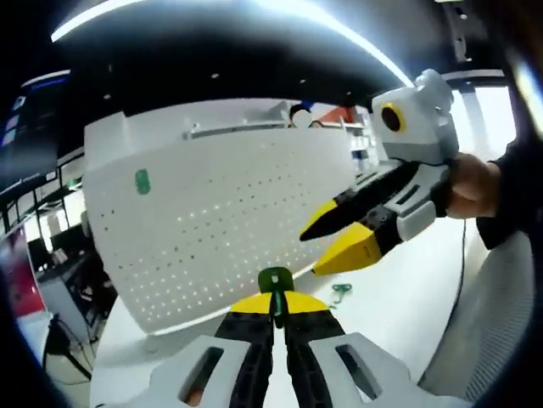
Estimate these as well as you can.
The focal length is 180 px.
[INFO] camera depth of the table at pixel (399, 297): 0.26 metres
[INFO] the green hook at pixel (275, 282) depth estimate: 0.11 metres
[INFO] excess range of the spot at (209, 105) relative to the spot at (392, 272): 2.18 metres
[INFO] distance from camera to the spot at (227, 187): 0.35 metres
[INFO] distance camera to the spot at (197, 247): 0.32 metres
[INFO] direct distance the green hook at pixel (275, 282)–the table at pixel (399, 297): 0.31 metres
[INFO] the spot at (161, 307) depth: 0.28 metres
